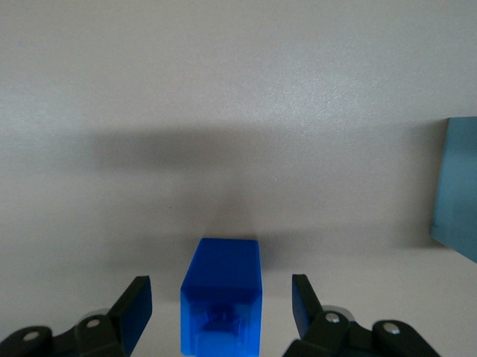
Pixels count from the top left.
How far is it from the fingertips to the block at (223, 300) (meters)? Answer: About 0.012 meters.
